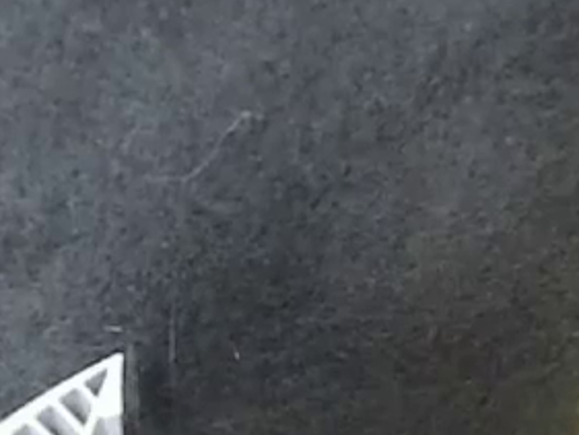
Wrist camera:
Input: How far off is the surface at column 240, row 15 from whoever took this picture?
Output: 11.4 centimeters
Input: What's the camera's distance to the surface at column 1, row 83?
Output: 11.4 centimeters
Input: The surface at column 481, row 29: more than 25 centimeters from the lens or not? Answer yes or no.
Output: no
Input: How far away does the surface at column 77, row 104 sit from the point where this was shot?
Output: 11.5 centimeters
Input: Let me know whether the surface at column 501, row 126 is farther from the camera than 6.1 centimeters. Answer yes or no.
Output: yes
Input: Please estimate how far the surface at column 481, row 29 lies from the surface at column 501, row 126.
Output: 1.2 centimeters
